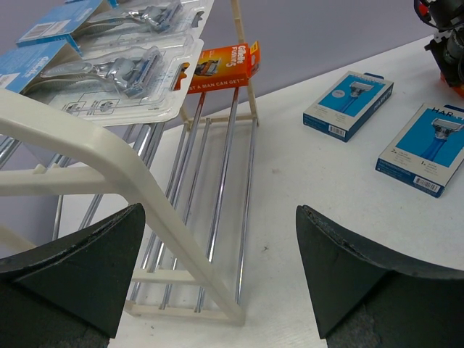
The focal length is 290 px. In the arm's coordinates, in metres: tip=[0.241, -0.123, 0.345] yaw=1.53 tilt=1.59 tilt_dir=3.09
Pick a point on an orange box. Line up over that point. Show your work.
Orange box: pixel (226, 67)
Where the gripper would land: (275, 340)
Offset right in the image ~ -0.030 m
Offset up in the image ~ 0.361 m
Image right, in the arm's axes = (cos(yaw), sin(yaw)) = (cos(1.53), sin(1.53)) = (0.041, 0.999)
Image up, in the arm's axes = (-sin(yaw), cos(yaw)) = (-0.999, 0.041)
Move = offset right * image right + offset up * image up = -0.030 * (0.041, 0.999) + 0.361 * (-0.999, 0.041) = (-0.362, -0.015) m
Goal = tip + move = (0.241, -0.123) + (-0.362, -0.015) = (-0.121, -0.138) m
Distance to move = sqrt((-0.362)**2 + (-0.015)**2) = 0.362 m
Lined up already (within 0.02 m)? 0.362 >= 0.02, so no
